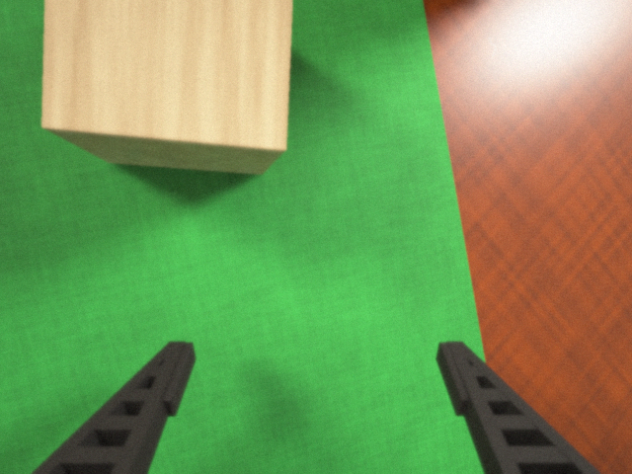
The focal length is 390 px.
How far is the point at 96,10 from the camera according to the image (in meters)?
0.076

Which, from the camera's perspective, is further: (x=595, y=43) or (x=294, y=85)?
(x=595, y=43)

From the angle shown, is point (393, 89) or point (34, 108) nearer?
point (34, 108)

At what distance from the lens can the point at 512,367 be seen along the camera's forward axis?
6.37 inches

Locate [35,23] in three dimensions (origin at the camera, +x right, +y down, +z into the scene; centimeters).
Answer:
(-8.2, -6.3, 11.4)

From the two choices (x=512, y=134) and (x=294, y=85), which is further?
(x=512, y=134)

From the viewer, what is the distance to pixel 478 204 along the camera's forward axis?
155mm

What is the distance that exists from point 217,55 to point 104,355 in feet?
0.318

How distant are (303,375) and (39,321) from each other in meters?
0.085

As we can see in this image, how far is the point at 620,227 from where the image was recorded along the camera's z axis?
0.568 ft

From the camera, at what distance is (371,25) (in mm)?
140

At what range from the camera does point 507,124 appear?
0.156 metres

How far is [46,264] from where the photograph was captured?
117 mm

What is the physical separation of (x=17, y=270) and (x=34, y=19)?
0.242ft

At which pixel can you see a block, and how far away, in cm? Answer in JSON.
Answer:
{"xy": [170, 81], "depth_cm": 8.0}

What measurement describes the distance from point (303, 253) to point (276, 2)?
0.254 feet

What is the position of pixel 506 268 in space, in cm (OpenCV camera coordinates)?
(7.8, 1.3, 15.9)

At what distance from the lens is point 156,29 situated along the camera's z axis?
0.079 metres
